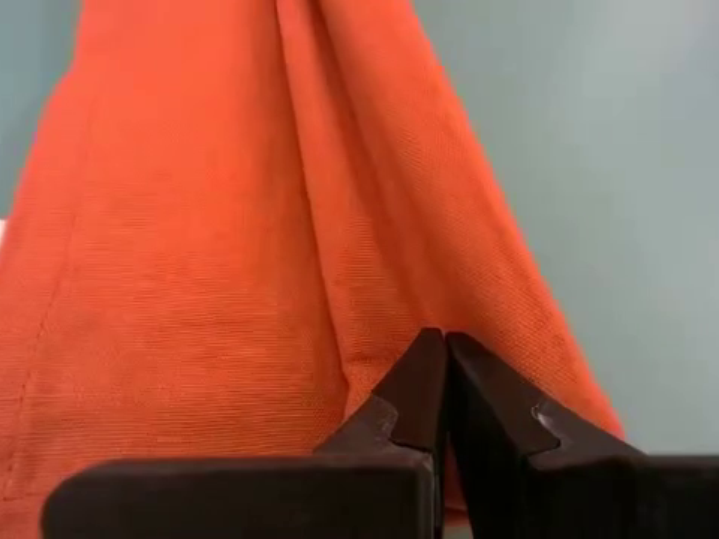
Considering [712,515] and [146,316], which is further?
[146,316]

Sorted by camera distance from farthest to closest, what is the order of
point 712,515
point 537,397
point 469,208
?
1. point 469,208
2. point 537,397
3. point 712,515

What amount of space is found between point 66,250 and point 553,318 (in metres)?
0.114

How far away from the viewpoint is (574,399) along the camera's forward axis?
3.75 inches

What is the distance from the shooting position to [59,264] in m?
0.120

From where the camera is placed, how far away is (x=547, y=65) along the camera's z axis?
5.88 inches

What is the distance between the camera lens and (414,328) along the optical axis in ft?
0.382

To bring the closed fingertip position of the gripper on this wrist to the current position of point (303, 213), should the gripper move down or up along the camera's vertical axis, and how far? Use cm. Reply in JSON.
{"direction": "up", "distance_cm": 3.5}

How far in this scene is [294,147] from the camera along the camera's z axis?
0.138 metres

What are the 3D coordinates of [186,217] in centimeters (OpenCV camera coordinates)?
(-4.3, -1.3, 12.7)

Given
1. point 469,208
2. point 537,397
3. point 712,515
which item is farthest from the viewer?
point 469,208

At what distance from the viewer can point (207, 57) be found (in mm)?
141

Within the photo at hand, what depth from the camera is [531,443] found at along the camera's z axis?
0.194 feet

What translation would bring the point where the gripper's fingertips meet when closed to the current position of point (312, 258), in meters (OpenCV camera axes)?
(-0.032, -0.023, 0.021)

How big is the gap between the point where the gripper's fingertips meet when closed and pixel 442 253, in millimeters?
24

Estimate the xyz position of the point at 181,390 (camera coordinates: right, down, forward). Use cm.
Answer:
(-4.0, 2.8, 11.4)

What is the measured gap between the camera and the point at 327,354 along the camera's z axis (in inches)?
4.76

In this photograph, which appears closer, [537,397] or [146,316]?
[537,397]

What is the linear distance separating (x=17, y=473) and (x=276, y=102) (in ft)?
0.351

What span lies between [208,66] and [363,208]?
2.44 inches

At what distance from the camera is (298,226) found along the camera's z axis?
13.1cm

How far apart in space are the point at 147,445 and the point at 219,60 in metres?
0.103

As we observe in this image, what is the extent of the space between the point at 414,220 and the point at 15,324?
0.094 m

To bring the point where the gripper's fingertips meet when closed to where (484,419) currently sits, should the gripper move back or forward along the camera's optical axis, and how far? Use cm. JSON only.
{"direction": "back", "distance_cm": 3.4}

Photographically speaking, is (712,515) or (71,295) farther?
(71,295)

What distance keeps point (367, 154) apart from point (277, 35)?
5.0 centimetres

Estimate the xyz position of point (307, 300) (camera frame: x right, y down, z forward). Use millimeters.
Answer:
(-13, 8, 125)
